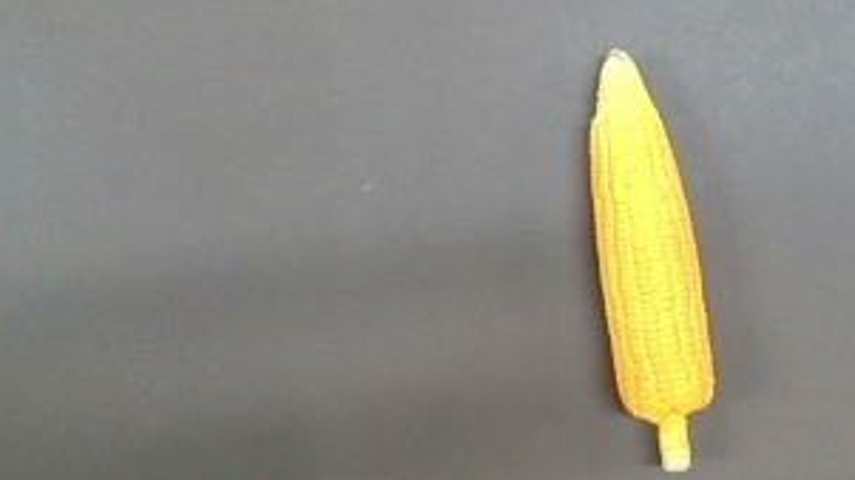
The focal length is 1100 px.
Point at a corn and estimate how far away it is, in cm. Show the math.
Position in the image: (649, 257)
Edge pixels: (617, 51), (679, 470)
Size in the image = √((679 − 617)² + (470 − 51)²) = 424 px
Real size ≈ 20.7 cm
Depth = focal length × real size ÷ size in the image = 1100 × 20.7 ÷ 424 = 53.7 cm
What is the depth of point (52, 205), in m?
0.562
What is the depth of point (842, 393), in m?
0.569
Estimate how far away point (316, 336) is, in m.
0.568
